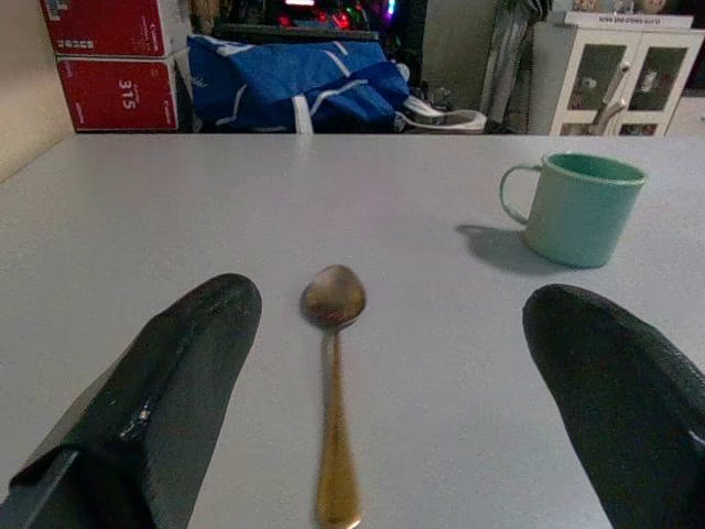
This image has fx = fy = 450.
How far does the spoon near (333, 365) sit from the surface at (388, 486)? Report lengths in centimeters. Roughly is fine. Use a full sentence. The direct distance between the surface at (388, 486) and the spoon near (333, 365) works out to 8 cm.
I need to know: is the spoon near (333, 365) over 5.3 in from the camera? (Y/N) Y
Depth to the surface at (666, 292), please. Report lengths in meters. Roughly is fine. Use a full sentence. The camera sees the surface at (666, 292) at a depth of 0.35 m.
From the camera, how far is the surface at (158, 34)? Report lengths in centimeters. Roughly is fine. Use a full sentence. Seen from the camera, the surface at (158, 34) lies at a depth of 66 cm.
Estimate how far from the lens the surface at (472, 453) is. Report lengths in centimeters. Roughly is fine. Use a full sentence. The surface at (472, 453) is at a depth of 21 cm.
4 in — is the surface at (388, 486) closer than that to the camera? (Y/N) N
